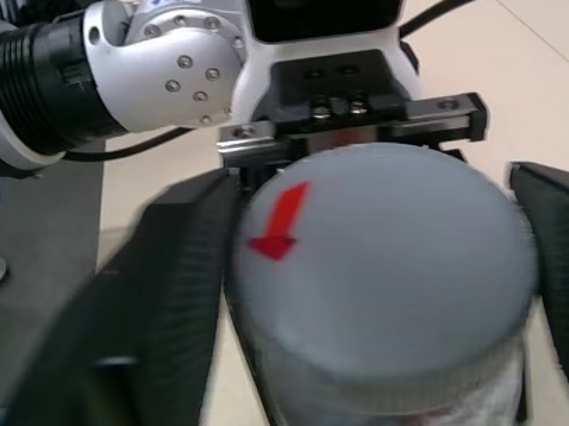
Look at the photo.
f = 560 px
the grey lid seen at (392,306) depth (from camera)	7.8 centimeters
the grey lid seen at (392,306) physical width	4.4 centimeters
